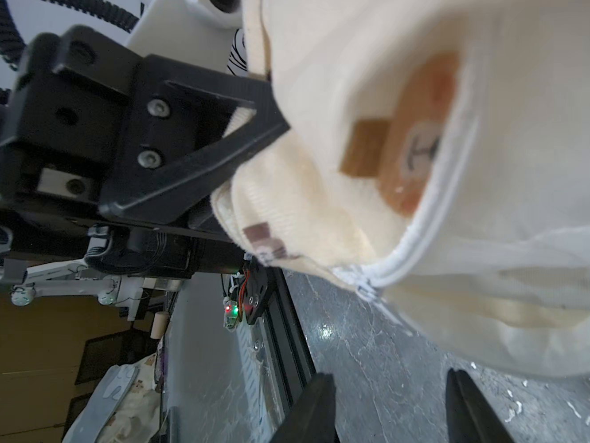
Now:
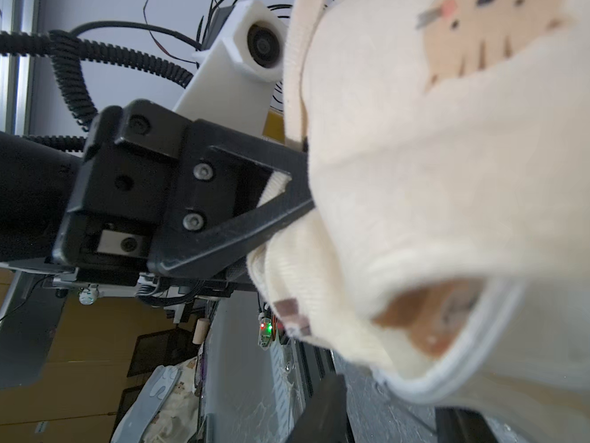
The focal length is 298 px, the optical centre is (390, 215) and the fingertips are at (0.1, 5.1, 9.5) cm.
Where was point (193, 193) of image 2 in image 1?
[148, 130]
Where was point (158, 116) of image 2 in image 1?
[104, 46]
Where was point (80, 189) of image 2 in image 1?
[13, 119]
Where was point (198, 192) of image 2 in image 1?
[154, 130]
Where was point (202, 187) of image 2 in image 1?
[158, 124]
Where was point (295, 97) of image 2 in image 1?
[256, 25]
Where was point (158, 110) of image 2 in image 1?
[103, 40]
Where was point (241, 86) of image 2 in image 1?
[196, 30]
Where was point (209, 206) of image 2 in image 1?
[167, 146]
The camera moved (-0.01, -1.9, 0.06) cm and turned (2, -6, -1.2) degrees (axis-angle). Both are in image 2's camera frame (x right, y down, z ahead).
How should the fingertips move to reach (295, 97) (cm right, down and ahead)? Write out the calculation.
Match in image 1: (256, 25)
Lens distortion: small
With the camera's turn undone = (256, 25) rotated by (-2, 6, 1.2) degrees = (298, 44)
Parallax in y = 44 - 97 = -53 px
Pixels from centre = 44 - 215 = -171 px
Depth = (focal length · move down - pixels from centre · move ahead) / parallax = (298 · (-1.9) - (-171) · 0.06) / (-53) = (-566.2 - (-10.26)) / (-53) = -555.94 / (-53) = 10.5 cm
Right of the camera ≈ -3.3 cm
Down from the camera ≈ -3.9 cm
From the fingertips = (right, down, depth) - fingertips = (-3.3, -3.9, 10.5) - (0.1, 5.1, 9.5) = (-3.4, -9.0, 1.0) cm
Between the fingers? no
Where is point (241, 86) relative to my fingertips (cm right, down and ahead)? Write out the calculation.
Match in image 1: (196, 30)
Lens distortion: small
With the camera's turn undone = (196, 30) rotated by (-2, 6, 1.2) degrees = (244, 51)
Parallax in y = 51 - 86 = -35 px
Pixels from centre = 51 - 215 = -164 px
Depth = (focal length · move down - pixels from centre · move ahead) / parallax = (298 · (-1.9) - (-164) · 0.06) / (-35) = (-566.2 - (-9.84)) / (-35) = -556.36 / (-35) = 15.9 cm
Right of the camera ≈ -7.9 cm
Down from the camera ≈ -6.4 cm
From the fingertips = (right, down, depth) - fingertips = (-7.9, -6.4, 15.9) - (0.1, 5.1, 9.5) = (-8.0, -11.5, 6.4) cm
Between the fingers? no
